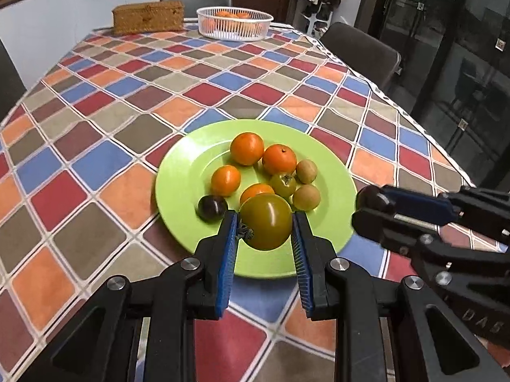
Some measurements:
Question: At the same range, which of the wicker box seen at (153, 16) or the small round yellow-green tomato seen at (266, 214) would return fewer points to a depth camera?
Answer: the small round yellow-green tomato

Question: If they were exactly equal in size, which would fill less of the frame: the green tomato seen at (284, 183) or the small round yellow-green tomato seen at (266, 214)?
Answer: the green tomato

Question: Suppose another picture is butted against this photo's right edge. Is the wicker box seen at (153, 16) nearer that shared border than the opposite edge?
Answer: no

Question: If this photo were flipped top-to-bottom, on which side of centre would the wicker box seen at (153, 16) be: right or left?
Answer: left

